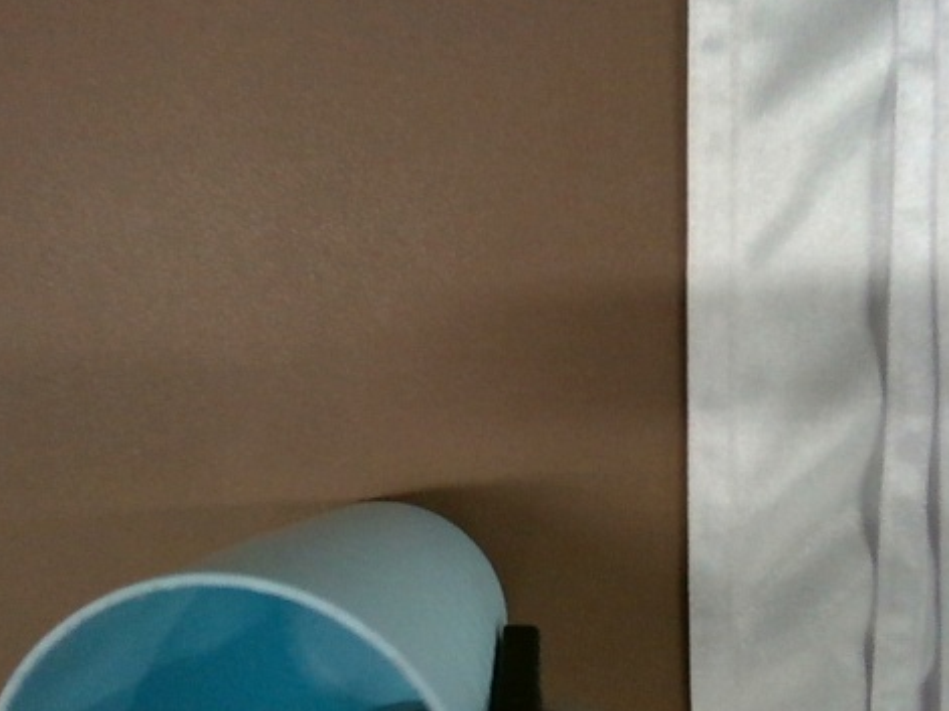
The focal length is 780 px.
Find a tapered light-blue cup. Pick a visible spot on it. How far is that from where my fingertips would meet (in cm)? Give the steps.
Where the fingertips would meet: at (497, 694), depth ≈ 16.4 cm
Tapered light-blue cup: at (408, 603), depth ≈ 12.8 cm
Forward = object depth − fingertip depth = 12.8 − 16.4 = -3.6 cm
Right of the fingertips ≈ -1.2 cm
Down from the fingertips ≈ -2.9 cm
Straight-line distance = √(forward² + right² + down²) = √((-3.6)² + (-1.2)² + (-2.9)²) = 4.8 cm
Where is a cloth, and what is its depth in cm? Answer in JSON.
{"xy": [935, 97], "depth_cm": 17.0}
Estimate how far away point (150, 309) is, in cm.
18.2
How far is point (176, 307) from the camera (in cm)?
18.2
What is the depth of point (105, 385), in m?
0.185
